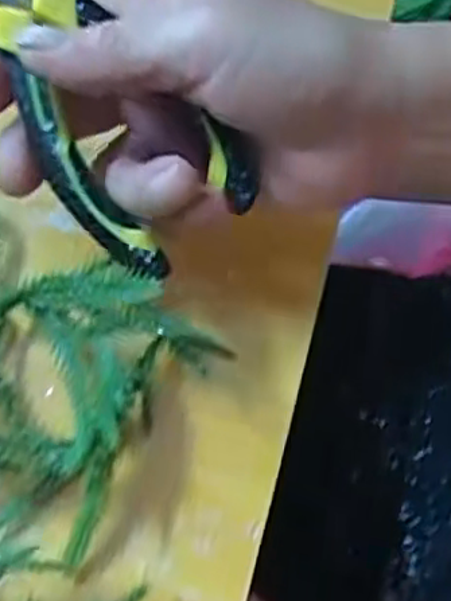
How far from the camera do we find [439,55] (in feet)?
0.845

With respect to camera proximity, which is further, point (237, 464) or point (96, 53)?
point (237, 464)

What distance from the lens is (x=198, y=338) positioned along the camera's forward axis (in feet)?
1.029

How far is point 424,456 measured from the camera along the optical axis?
366 mm

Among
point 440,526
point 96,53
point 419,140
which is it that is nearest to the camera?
point 96,53

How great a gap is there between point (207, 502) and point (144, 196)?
0.111m

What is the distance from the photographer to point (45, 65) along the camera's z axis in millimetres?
242

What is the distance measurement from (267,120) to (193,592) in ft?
0.520

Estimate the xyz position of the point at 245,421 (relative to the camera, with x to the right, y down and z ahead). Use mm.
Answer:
(7, 44, 308)

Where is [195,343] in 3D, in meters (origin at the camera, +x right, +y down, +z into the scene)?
(-0.011, 0.016, 0.312)

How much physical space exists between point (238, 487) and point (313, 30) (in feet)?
0.507

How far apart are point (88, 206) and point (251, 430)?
10.3 centimetres

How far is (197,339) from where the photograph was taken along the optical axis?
1.028ft

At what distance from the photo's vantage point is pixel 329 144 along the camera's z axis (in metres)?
0.259

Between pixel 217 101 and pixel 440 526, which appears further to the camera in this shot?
pixel 440 526

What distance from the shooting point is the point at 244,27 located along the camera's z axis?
23.3 cm

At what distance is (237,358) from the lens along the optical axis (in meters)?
0.313

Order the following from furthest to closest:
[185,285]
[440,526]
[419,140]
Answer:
[440,526] > [185,285] > [419,140]

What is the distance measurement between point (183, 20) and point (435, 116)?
3.15 inches

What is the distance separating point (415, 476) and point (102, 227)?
0.605ft

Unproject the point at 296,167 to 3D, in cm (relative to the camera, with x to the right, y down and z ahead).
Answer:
(2.2, -4.1, 26.7)

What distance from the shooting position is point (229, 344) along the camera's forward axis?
12.38 inches

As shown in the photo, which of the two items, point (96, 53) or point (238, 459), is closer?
point (96, 53)
